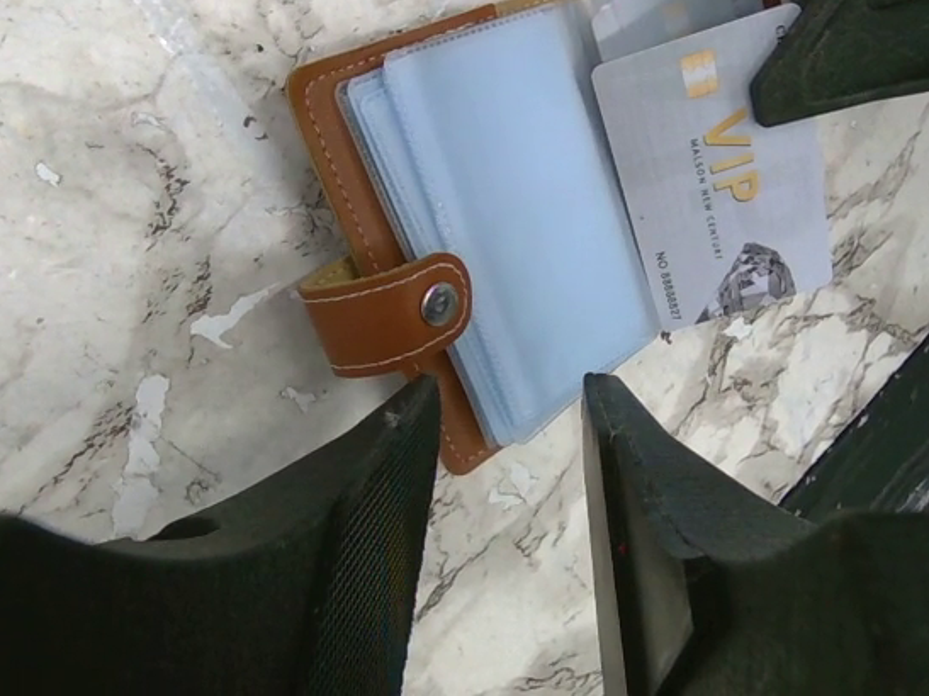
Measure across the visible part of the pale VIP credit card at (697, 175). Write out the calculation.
Real size ≈ 5.5 cm
Edge pixels: (624, 196), (819, 142)
Size in pixels = sqrt((819 - 624)^2 + (196 - 142)^2) = 202 px
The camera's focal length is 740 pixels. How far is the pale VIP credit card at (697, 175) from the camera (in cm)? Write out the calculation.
Depth = focal length * real size / size in pixels = 740 * 5.5 / 202 = 20.1 cm
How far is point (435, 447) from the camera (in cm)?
14.2
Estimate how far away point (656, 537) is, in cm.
6.9
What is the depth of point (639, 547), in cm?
7.6
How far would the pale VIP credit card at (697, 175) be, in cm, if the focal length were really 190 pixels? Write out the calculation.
Depth = focal length * real size / size in pixels = 190 * 5.5 / 202 = 5.2 cm
